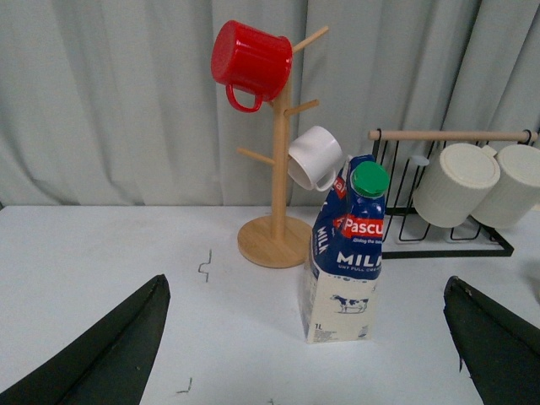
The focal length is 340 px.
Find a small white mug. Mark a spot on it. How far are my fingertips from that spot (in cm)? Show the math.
Where the fingertips would meet: at (299, 278), depth ≈ 10.2 cm
Small white mug: at (516, 193), depth ≈ 43.1 cm
Ahead = object depth - fingertip depth = 43.1 - 10.2 = 32.9 cm
Right of the fingertips ≈ 31.0 cm
Down from the fingertips ≈ -3.9 cm
Total distance = sqrt(ahead^2 + right^2 + down^2) = sqrt(32.9^2 + 31.0^2 + (-3.9)^2) = 45.4 cm
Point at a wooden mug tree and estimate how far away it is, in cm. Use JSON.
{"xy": [272, 240], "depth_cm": 52.0}
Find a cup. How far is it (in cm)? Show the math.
Location: (315, 152)
Edges: (305, 188), (322, 128)
Size in pixels = sqrt((322 - 305)^2 + (188 - 128)^2) = 62 px
Real size ≈ 9.0 cm
Depth = focal length * real size / size in pixels = 340 * 9.0 / 62 = 49.4 cm
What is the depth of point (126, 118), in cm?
50.2
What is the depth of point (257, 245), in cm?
51.0
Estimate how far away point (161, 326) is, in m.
0.096
